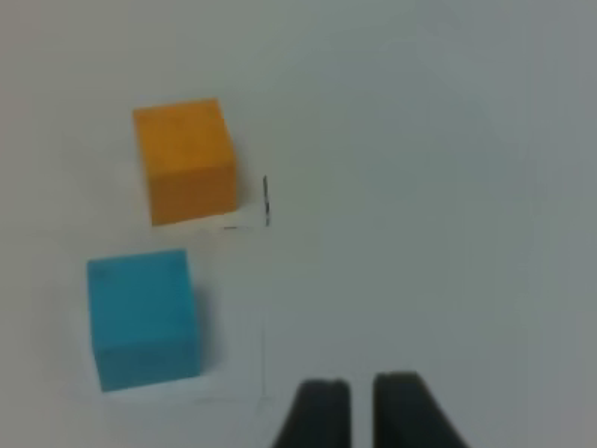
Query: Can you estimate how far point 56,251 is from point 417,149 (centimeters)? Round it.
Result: 19cm.
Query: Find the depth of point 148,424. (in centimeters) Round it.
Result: 37cm.
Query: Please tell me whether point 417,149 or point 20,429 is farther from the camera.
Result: Point 417,149.
